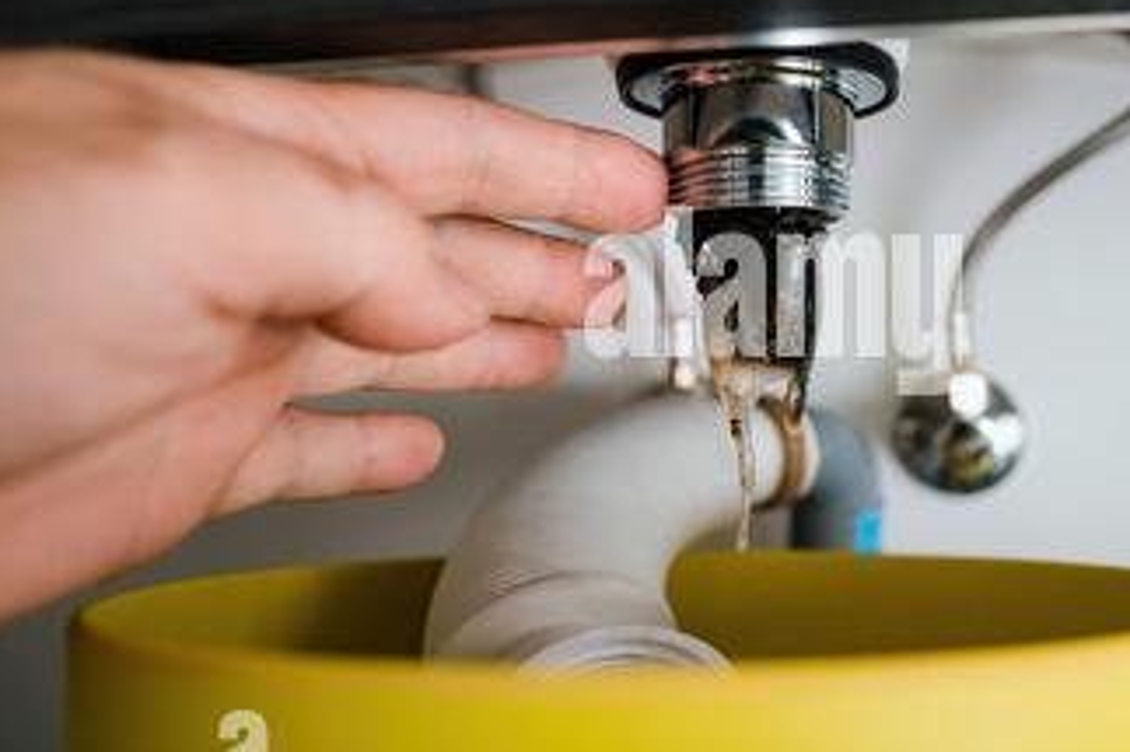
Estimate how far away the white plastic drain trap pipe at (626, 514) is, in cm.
42.4
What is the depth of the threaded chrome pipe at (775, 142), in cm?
33.5
